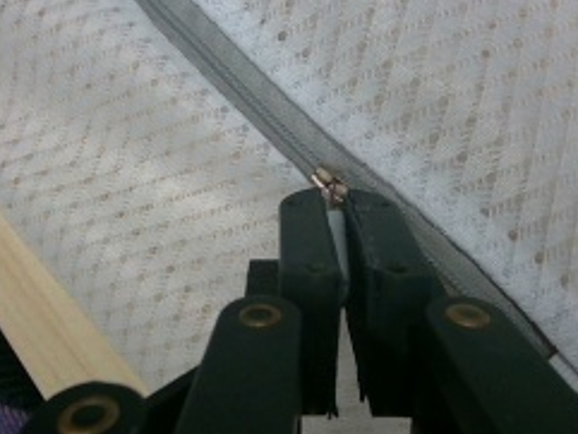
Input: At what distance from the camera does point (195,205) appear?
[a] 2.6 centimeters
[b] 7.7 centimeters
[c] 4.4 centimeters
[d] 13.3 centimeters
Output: [d]
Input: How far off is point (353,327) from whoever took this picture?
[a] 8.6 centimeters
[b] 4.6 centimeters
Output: [a]
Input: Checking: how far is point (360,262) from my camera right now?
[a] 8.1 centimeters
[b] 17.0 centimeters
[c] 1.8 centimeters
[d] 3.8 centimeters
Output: [a]
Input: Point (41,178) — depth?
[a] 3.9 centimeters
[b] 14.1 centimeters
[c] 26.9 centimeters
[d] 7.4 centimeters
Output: [b]
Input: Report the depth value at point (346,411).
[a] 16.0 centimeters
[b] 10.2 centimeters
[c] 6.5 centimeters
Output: [b]
